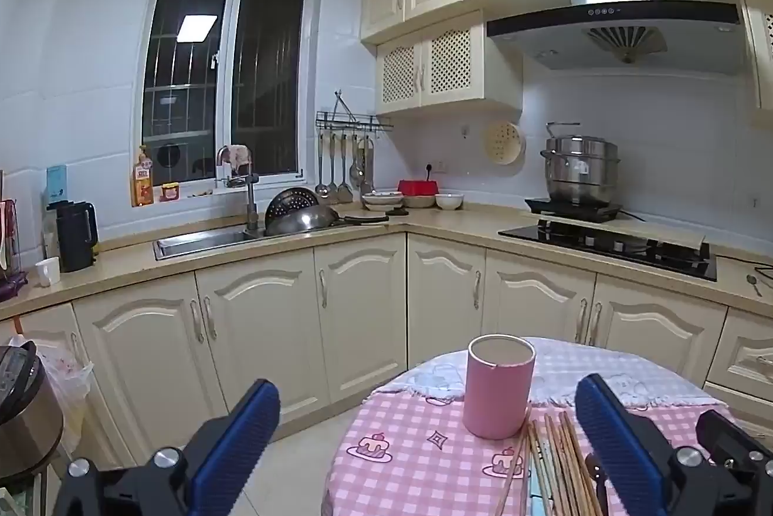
Prompt: How wide is the pink cup at x=499, y=371, so I know how far to open the claw, in centimeters?
Response: 7.5 centimetres.

Prompt: The chopstick at x=522, y=435 to the pink cup at x=499, y=371, how far, in centimeters?
Response: 10.5 centimetres.

